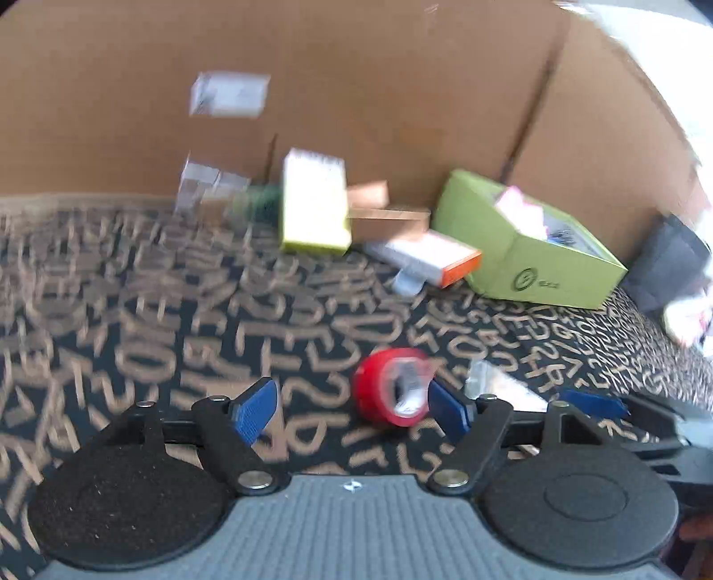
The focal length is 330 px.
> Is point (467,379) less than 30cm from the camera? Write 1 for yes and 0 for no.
1
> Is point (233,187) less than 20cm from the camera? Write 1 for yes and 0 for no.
0
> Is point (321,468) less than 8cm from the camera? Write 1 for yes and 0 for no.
0
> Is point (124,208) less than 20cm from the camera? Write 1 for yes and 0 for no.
0
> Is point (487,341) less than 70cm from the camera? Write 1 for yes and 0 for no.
1
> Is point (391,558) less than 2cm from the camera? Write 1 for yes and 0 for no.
0
